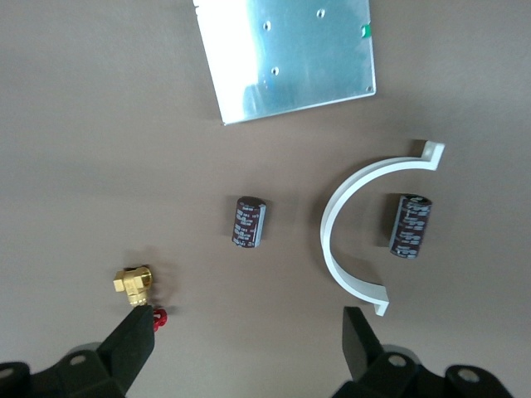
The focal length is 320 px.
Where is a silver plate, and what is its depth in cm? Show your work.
Pixel: (286, 54)
Edge pixels: (208, 62), (372, 48)
Size in the image = √((372 - 208)² + (62 - 48)²) = 165 px
Real size ≈ 13.1 cm
Depth = focal length × real size / size in the image = 320 × 13.1 / 165 = 25.4 cm
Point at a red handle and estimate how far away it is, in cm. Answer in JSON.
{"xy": [160, 317], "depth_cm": 37.9}
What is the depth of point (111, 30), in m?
0.285
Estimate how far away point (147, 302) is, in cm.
39.5
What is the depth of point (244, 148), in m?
0.323
